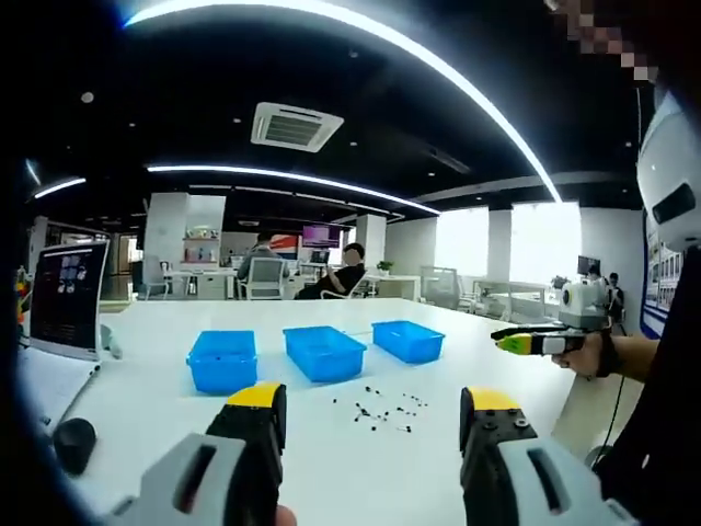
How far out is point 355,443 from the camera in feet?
0.747

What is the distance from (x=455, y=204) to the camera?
4620 mm

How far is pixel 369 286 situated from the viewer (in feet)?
15.313

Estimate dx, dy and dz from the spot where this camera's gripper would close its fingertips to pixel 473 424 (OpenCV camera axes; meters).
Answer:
(0.047, 0.007, -0.049)

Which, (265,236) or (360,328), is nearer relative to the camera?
(360,328)

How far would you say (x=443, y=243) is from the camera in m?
4.996

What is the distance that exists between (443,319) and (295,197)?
15.009 feet

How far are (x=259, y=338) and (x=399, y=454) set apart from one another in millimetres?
477

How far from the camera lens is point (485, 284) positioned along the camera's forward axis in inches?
174.13

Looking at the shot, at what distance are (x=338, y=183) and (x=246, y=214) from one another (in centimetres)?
219.7

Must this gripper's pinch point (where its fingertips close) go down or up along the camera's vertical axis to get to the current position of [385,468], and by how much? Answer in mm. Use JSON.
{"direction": "down", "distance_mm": 143}

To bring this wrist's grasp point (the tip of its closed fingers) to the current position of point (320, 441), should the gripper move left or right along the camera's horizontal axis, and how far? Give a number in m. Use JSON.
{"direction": "left", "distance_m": 0.052}

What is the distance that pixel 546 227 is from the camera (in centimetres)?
347.6

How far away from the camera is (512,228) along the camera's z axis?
13.110ft

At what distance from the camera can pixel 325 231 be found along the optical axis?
3428mm

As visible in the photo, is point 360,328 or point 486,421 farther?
point 360,328

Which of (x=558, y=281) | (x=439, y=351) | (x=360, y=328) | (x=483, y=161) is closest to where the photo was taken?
(x=439, y=351)

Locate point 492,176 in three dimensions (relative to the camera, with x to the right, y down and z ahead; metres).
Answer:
(2.154, -1.854, 3.220)

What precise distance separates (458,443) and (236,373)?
0.331 meters

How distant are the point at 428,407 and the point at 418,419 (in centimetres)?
3.7

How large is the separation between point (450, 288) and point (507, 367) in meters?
2.039

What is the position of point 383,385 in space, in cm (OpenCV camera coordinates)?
(3.0, 17.7, 38.3)

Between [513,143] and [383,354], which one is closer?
[383,354]

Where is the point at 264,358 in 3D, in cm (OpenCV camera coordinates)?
(-21.7, 15.6, 43.9)

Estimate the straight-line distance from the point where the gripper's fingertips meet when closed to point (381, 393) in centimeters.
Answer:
26.0

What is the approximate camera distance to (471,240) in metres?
4.585

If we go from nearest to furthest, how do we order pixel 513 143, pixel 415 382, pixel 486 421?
pixel 486 421 < pixel 415 382 < pixel 513 143
